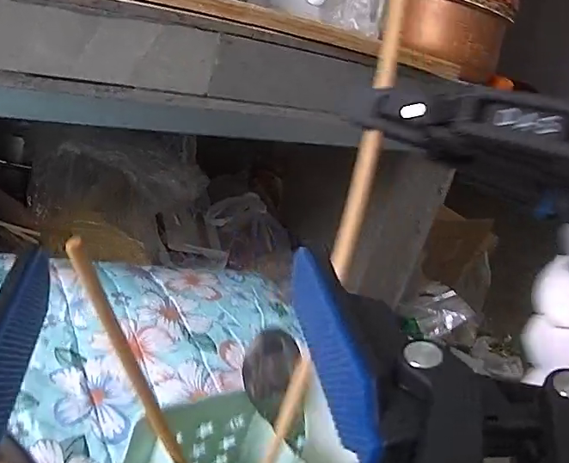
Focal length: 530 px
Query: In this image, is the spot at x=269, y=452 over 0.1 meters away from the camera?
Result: yes
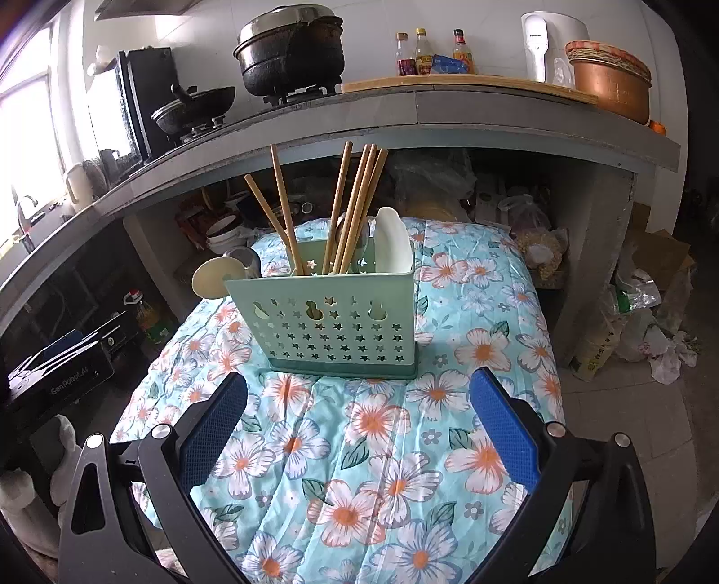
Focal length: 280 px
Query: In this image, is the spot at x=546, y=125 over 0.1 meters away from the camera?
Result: yes
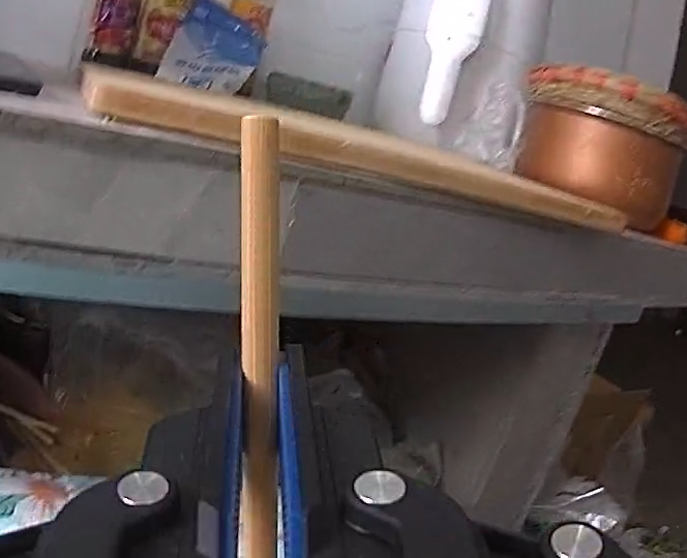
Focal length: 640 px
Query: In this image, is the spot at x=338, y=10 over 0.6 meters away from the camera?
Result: yes
